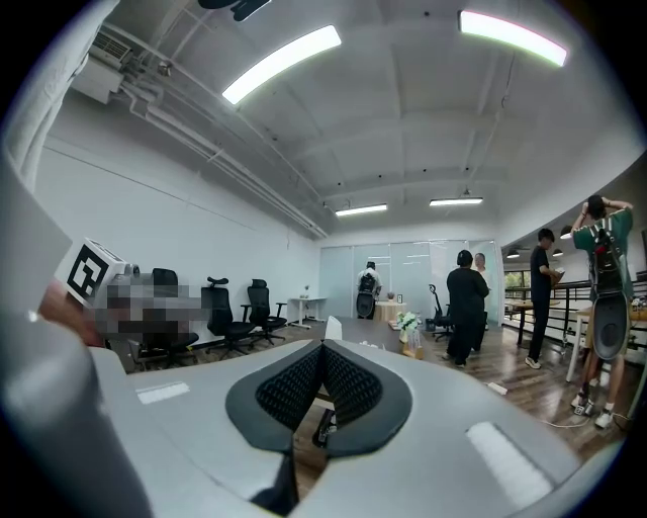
In this image, which is closer: the spot at pixel (369,170) or the spot at pixel (257,147)? Answer: The spot at pixel (257,147).
Answer this for the image: the spot at pixel (303,159) closer to the camera than the spot at pixel (190,304)? Answer yes or no. Answer: No.
From where this photo was taken, how far away is the spot at pixel (273,289)? Answer: ~3.26 metres.
Find the distance between the spot at pixel (303,159) and the spot at pixel (257,147). Answer: ~1.03 metres.
please estimate depth for the spot at pixel (330,156) Answer: ~2.84 metres.
What distance separates the spot at pixel (273,289) from the spot at pixel (369,170)? Answer: ~3.51 metres.
depth of the spot at pixel (267,224) Answer: ~3.18 metres.
